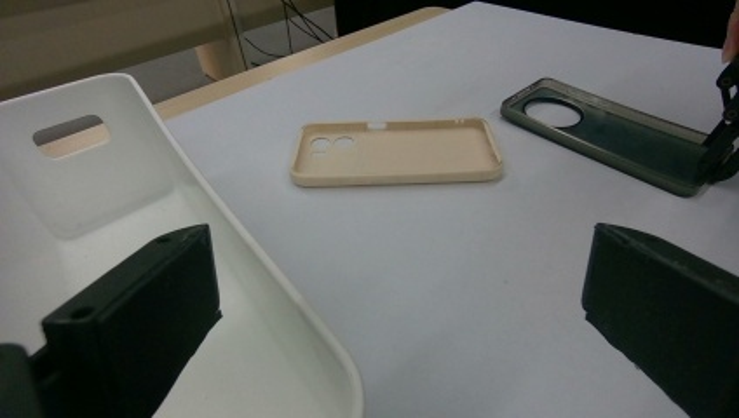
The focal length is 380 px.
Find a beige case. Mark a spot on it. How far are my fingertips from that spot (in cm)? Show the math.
Where the fingertips would meet: at (401, 234), depth: about 11.4 cm
Beige case: at (408, 152), depth: about 32.7 cm
Ahead = object depth - fingertip depth = 32.7 - 11.4 = 21.3 cm
Right of the fingertips: about 2.5 cm
Down from the fingertips: about -5.7 cm
Distance = sqrt(ahead^2 + right^2 + down^2) = sqrt(21.3^2 + 2.5^2 + (-5.7)^2) = 22.2 cm
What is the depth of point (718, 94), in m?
0.367
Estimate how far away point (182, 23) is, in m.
1.481
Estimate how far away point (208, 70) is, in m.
2.054
